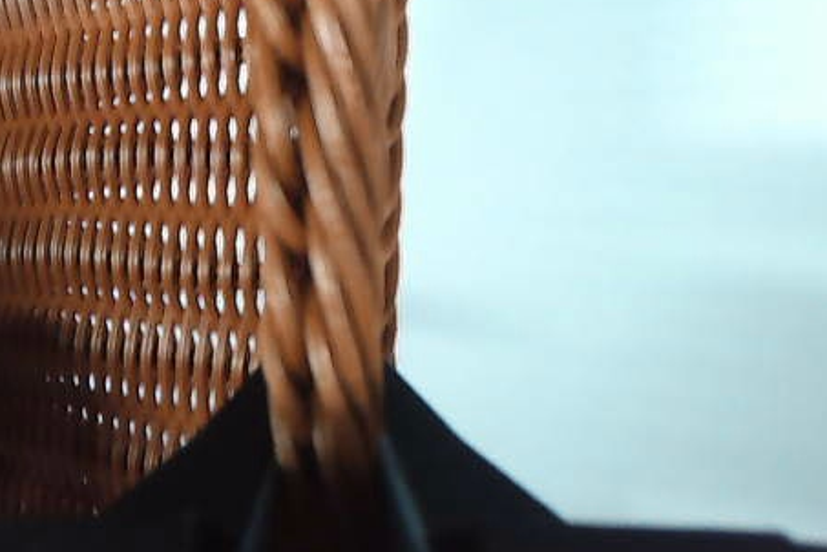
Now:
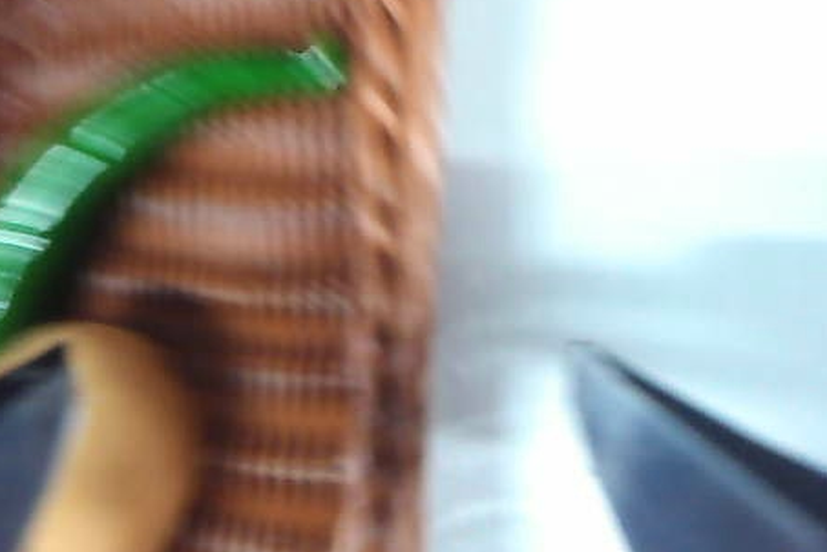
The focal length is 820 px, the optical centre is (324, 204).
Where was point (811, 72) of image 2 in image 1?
out of view
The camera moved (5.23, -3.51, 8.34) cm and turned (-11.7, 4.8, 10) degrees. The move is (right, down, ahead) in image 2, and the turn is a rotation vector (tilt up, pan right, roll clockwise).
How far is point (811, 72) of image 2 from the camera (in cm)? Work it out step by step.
Match in image 1: out of view, so can't triangulate
Depth by eye ~ 17.8 cm
